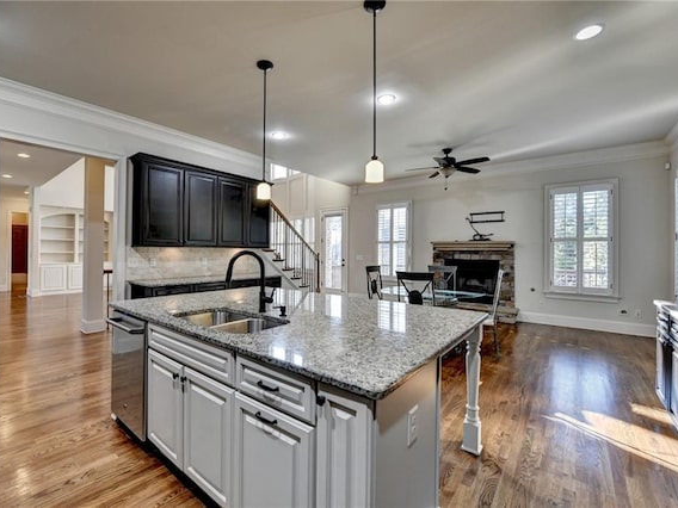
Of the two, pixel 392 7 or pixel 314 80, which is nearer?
pixel 392 7

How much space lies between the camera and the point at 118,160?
4.03 m

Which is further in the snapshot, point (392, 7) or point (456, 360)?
point (456, 360)

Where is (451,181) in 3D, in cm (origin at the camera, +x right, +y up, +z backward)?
(229, 147, -685)

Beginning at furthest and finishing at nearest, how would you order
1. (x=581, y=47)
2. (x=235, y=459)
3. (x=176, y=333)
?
(x=581, y=47) > (x=176, y=333) > (x=235, y=459)

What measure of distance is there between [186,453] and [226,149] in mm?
4514

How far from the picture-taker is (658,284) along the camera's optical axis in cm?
501

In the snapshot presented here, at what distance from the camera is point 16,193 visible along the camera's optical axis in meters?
8.77

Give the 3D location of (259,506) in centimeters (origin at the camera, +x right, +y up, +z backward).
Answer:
(-31, -99, -130)

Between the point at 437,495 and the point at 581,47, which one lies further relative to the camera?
the point at 581,47

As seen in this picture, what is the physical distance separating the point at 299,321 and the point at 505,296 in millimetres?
5485

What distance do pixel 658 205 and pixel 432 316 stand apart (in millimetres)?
5285

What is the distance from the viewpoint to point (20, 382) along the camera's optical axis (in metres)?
3.00

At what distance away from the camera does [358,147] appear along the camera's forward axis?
520 cm

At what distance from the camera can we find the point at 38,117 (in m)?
3.40

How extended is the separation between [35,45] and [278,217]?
14.3 feet

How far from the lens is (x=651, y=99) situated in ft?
11.9

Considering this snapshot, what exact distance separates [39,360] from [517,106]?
19.6ft

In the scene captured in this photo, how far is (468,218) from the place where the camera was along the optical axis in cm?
663

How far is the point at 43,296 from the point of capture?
8.17 m

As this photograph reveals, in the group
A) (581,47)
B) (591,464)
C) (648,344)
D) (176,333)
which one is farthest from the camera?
(648,344)

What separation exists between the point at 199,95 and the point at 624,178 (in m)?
6.16

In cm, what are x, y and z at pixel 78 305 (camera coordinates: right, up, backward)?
(-566, -113, -705)
